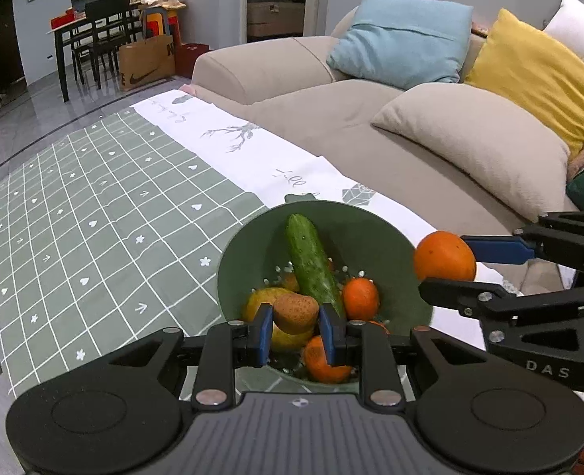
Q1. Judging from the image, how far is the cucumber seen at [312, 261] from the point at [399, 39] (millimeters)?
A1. Just about 859 millimeters.

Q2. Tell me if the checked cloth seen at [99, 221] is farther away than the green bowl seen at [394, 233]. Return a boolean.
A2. True

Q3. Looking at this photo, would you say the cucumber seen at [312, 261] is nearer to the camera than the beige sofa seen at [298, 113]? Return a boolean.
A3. True

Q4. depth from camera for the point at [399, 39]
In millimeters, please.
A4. Close to 748 millimeters.

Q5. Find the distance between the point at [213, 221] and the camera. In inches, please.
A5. Estimated at 15.7 inches.

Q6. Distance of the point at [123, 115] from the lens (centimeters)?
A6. Depth: 64.5 centimeters.

